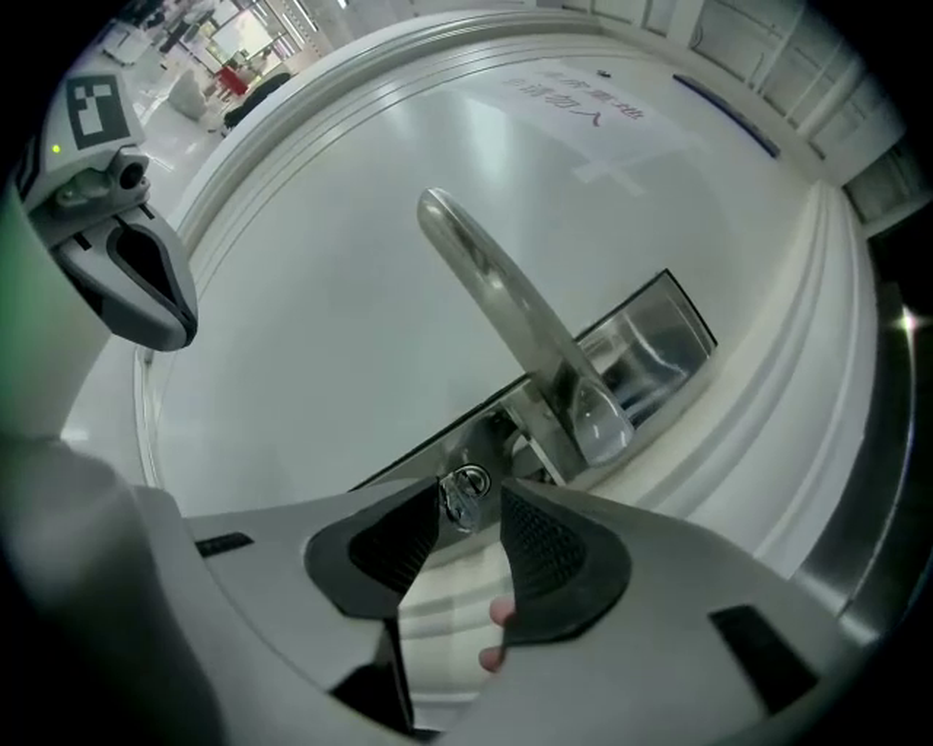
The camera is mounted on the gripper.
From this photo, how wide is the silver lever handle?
20 mm

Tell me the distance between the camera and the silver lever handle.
70 mm

